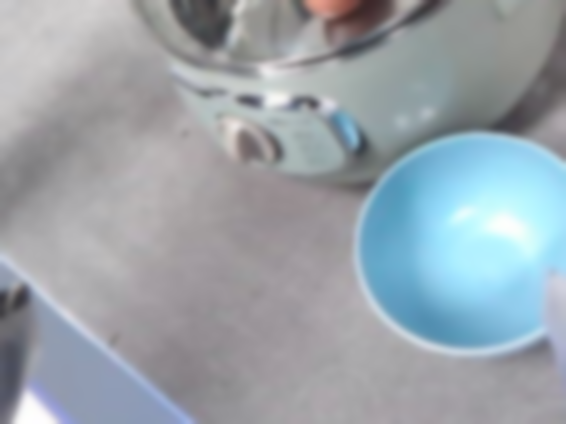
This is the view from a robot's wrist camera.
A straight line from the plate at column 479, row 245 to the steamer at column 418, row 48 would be 0.122m long.
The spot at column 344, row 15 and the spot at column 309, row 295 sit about 0.178m from each other.
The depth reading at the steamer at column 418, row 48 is 0.352m.
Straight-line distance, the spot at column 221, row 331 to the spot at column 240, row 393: 0.042m.
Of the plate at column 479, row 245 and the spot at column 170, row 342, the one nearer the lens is the plate at column 479, row 245.
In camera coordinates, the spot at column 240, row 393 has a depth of 0.444m.
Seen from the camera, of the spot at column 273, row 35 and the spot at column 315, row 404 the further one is the spot at column 273, row 35.
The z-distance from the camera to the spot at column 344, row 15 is 0.467m.
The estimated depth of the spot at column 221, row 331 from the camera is 0.467m.
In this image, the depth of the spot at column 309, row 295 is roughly 0.454m.
